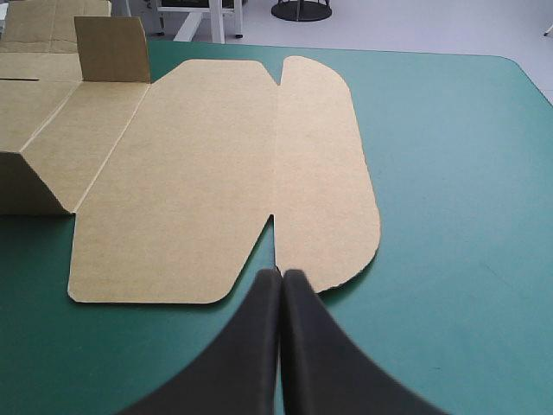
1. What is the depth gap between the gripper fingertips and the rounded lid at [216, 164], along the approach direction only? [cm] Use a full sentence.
Ignoring sideways offset, the rounded lid at [216, 164] is ahead of the fingertips along the gripper's pointing direction by 32.6cm.
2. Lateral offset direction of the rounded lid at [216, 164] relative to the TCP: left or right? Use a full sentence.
From the hand's current position, the rounded lid at [216, 164] is to the left.
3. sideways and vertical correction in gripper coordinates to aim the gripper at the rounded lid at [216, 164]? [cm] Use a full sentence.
The sideways and vertical offset from the gripper's axis to the rounded lid at [216, 164] is 6.5cm left and 6.3cm down.
